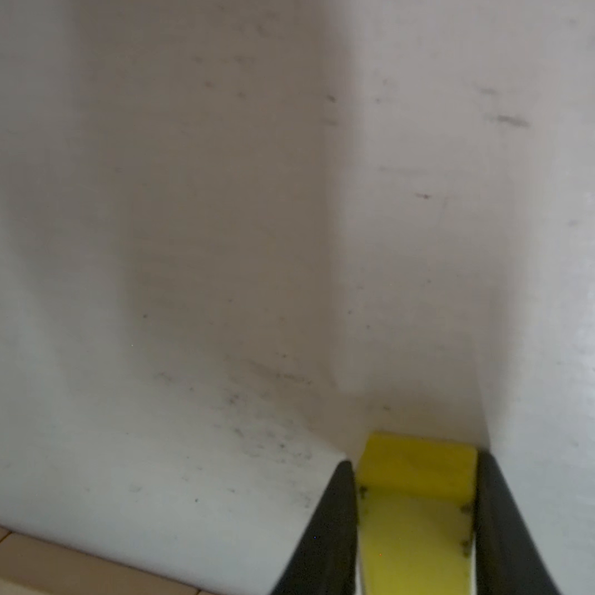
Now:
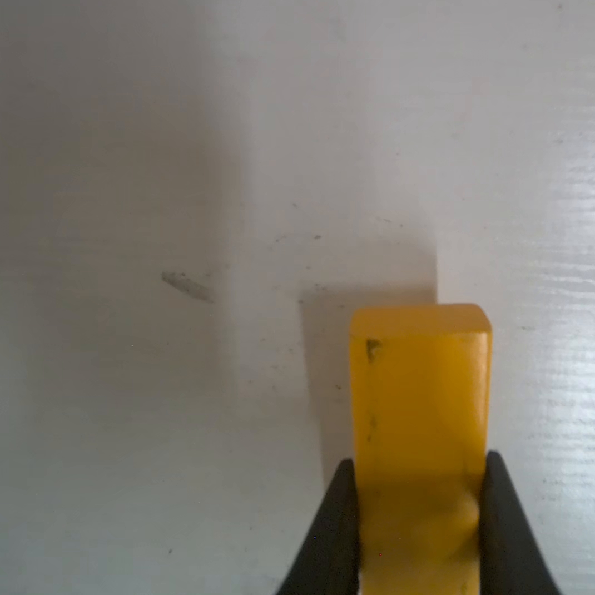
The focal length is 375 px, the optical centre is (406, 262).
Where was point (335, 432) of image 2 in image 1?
[332, 180]
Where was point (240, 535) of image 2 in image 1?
[221, 310]
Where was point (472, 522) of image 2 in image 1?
moved
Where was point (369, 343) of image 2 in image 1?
moved
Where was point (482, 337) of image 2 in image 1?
moved
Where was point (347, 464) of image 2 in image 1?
on the gripper
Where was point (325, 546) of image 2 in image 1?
on the gripper
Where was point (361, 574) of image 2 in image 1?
moved
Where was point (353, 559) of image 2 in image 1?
on the gripper
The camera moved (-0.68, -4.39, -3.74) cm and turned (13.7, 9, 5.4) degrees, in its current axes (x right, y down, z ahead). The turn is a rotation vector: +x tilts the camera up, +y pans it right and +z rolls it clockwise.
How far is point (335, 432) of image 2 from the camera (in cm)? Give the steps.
Same point in image 1: (332, 180)
Lens distortion: small, but non-square pixels can throw off triangulation
Depth ≈ 11.5 cm
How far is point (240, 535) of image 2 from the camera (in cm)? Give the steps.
Same point in image 1: (221, 310)
Lens distortion: small, but non-square pixels can throw off triangulation
Depth ≈ 12.2 cm
